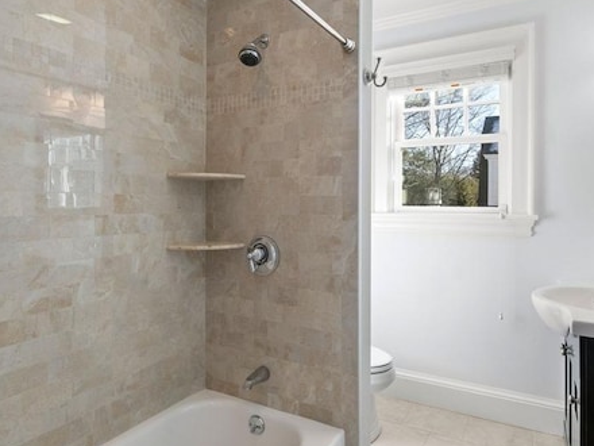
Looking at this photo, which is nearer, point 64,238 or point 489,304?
point 64,238

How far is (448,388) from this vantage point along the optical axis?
2.66 meters

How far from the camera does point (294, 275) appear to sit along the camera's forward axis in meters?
1.80

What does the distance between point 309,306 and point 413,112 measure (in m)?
1.70

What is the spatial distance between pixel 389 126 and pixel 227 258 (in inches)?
61.4

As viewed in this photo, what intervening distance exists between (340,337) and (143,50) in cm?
141

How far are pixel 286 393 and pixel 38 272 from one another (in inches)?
42.7

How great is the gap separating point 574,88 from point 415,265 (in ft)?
4.47

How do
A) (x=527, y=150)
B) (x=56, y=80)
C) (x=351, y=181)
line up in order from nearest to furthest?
1. (x=56, y=80)
2. (x=351, y=181)
3. (x=527, y=150)

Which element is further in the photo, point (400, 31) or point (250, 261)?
point (400, 31)

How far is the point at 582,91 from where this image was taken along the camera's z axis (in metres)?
2.25

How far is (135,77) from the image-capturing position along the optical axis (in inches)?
65.0

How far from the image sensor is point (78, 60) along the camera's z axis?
1.44 meters

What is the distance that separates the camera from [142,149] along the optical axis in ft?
5.56

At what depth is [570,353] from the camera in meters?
1.78

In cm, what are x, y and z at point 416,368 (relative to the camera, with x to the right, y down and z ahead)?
(79, 96, 279)

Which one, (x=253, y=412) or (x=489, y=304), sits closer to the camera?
(x=253, y=412)

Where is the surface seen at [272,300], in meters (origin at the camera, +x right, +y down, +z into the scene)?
(-0.11, 0.34, 1.86)

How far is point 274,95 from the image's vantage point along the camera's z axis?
182 cm

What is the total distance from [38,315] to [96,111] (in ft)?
2.39

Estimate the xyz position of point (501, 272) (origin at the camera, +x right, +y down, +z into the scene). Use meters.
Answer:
(1.23, 0.29, 2.50)

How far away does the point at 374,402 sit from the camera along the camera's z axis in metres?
2.73

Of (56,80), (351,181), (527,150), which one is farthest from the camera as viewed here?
(527,150)
